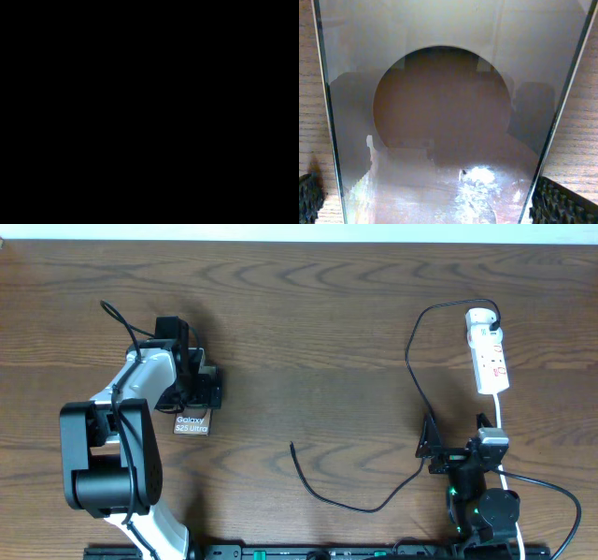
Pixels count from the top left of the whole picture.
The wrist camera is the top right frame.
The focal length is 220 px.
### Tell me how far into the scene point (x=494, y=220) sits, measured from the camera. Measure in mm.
102 mm.

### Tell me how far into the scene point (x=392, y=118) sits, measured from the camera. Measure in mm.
77 mm.

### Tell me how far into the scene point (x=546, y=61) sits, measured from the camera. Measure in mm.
73 mm.

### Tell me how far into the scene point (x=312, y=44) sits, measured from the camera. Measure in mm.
68 mm.

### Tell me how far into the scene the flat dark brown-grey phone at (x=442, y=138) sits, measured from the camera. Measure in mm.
81 mm.

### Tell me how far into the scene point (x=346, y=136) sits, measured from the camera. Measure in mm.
78 mm.

